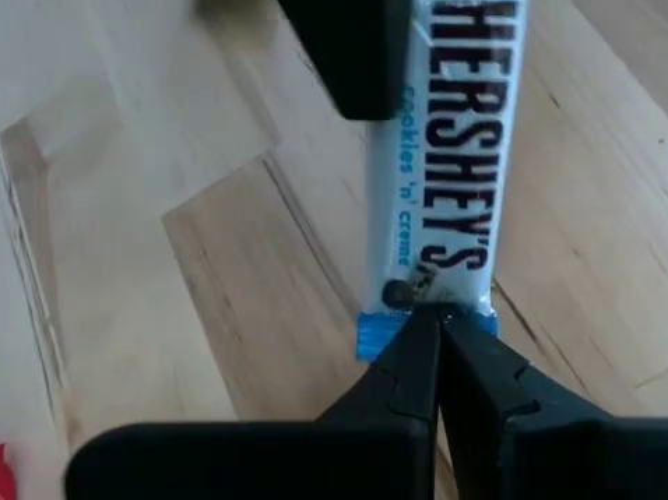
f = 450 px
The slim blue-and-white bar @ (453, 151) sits 4.4 cm from the gripper's fingertips.
